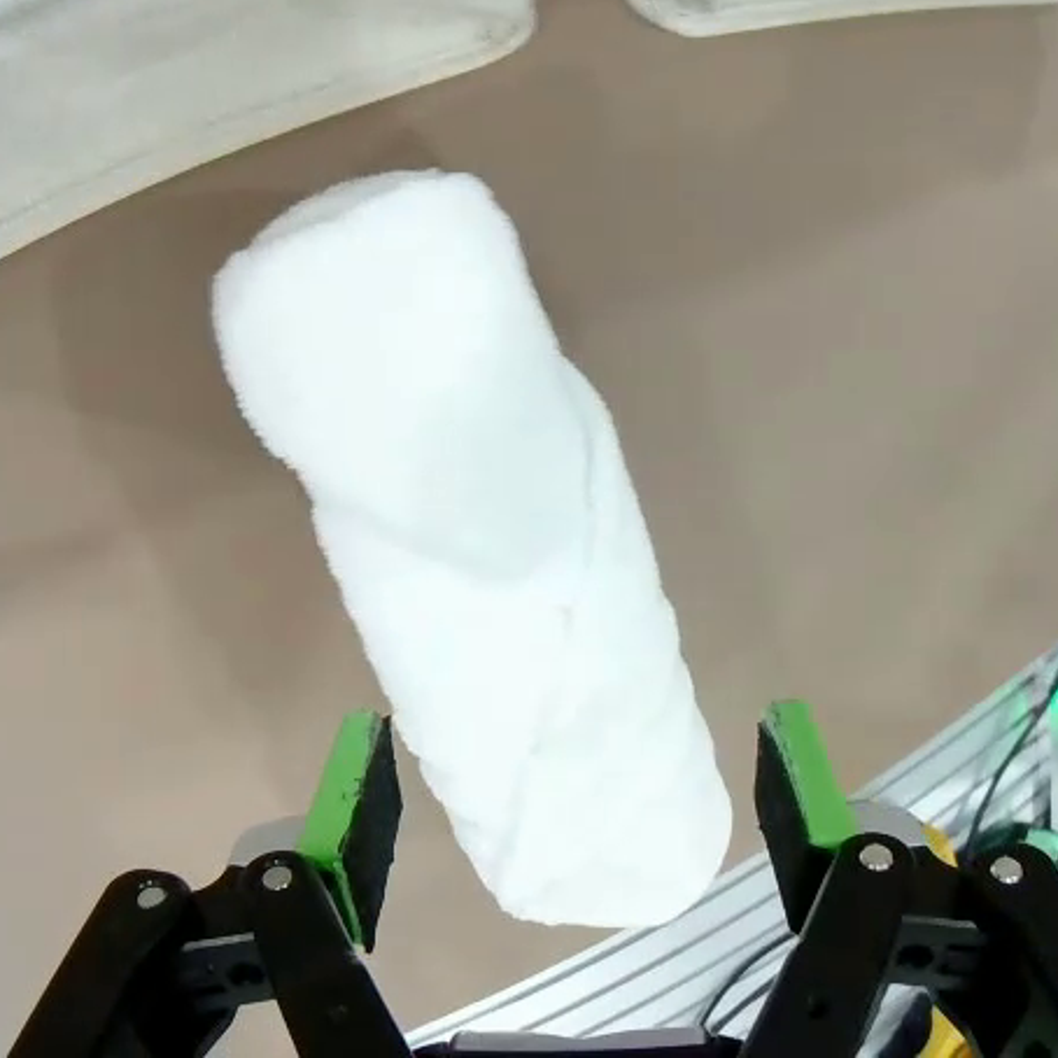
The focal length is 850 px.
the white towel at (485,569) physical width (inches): 3
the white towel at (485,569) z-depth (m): 0.20
